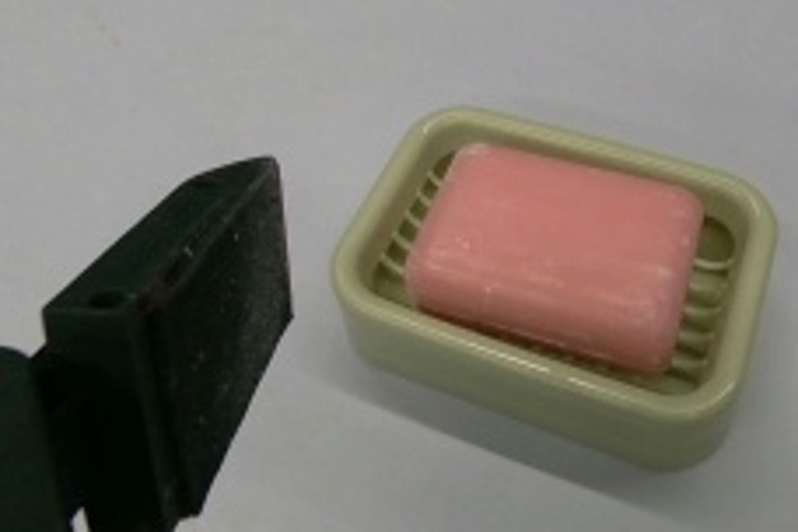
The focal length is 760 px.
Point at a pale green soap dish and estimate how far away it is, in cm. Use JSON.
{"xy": [649, 418], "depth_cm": 19.4}
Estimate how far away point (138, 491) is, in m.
0.07
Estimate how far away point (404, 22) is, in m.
0.34
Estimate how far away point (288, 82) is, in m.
0.32
